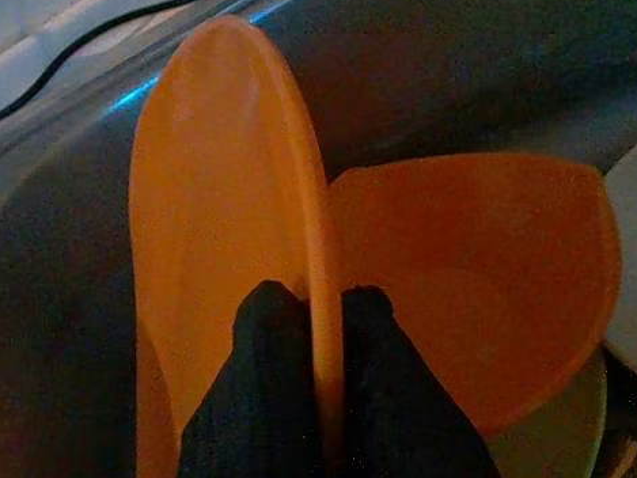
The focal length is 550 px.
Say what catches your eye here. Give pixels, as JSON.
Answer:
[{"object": "pale greenish plate", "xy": [553, 455]}]

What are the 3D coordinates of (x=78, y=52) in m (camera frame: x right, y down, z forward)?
(-0.173, -0.134, 0.383)

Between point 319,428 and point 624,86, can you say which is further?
point 624,86

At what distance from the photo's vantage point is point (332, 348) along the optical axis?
2.78 inches

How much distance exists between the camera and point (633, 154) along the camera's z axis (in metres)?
0.302

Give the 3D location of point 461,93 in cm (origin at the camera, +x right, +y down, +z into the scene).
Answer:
(8.9, -9.1, 35.1)

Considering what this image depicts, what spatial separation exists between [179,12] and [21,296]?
214 millimetres

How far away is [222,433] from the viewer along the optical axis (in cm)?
6.0

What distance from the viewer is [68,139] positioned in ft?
1.055

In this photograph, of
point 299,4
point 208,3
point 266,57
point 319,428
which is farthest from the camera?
point 208,3

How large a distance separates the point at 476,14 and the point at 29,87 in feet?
1.023

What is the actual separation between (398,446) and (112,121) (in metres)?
0.311

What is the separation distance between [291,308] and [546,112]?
12.95 inches

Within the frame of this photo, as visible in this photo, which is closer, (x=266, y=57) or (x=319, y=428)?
(x=319, y=428)

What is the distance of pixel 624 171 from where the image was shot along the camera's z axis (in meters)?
0.300

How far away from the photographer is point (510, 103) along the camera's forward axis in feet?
1.173

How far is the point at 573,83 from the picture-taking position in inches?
13.67

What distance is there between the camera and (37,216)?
1.015 ft
